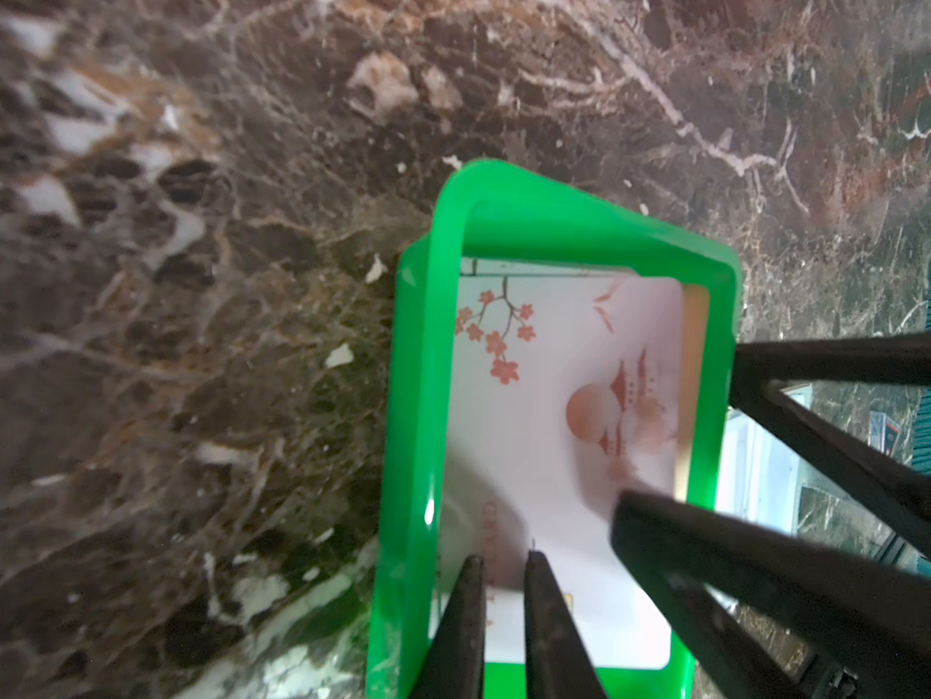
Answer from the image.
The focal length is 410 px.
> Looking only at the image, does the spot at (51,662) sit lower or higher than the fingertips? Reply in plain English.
In the image, the spot at (51,662) appears lower than the fingertips.
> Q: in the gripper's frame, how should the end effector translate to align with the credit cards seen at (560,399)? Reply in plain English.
Jog 1.5 centimeters to the right and 3.5 centimeters up.
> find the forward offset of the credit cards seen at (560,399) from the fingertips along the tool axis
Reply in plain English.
It's 1.6 centimeters.
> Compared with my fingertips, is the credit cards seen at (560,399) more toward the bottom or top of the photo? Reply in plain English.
The credit cards seen at (560,399) is nearer the top of the photo than the fingertips.
